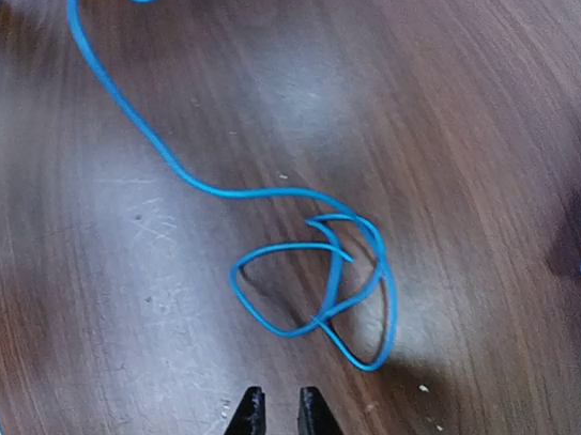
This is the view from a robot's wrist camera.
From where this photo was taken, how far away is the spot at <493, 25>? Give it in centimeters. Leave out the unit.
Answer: 16.9
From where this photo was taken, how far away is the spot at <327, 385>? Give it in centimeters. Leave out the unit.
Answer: 14.8
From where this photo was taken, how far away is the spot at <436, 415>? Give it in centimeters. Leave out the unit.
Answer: 13.7
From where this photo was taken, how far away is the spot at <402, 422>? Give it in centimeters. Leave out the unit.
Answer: 13.9
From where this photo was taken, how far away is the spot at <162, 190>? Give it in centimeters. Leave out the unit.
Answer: 17.9
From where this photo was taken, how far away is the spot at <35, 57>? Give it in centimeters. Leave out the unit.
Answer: 22.5
